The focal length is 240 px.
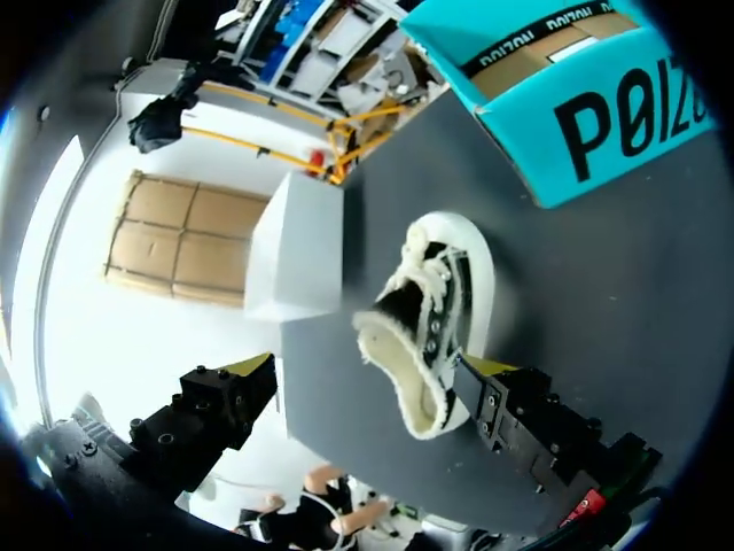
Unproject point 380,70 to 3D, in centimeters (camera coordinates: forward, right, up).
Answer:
(146.8, 10.4, 163.5)

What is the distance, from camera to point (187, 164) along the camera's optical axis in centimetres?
138.9

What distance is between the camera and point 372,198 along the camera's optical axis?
46.4 centimetres

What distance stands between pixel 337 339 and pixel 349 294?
9.7 cm

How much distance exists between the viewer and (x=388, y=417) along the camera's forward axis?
12.87 inches

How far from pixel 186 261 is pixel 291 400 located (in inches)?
44.62

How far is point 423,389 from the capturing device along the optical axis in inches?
10.26

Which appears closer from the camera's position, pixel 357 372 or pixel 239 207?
pixel 357 372

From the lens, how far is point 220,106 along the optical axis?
4.502 ft

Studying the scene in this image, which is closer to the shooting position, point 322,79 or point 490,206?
point 490,206

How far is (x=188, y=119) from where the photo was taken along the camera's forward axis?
138.5 cm

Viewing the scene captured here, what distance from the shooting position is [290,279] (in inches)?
17.09

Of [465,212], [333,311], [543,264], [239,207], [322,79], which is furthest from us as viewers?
[322,79]

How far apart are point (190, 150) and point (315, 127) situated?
1.150 metres

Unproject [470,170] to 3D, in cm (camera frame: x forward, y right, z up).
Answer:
(28.3, 13.8, 13.6)

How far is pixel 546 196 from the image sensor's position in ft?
0.578

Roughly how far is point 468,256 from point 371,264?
0.225m
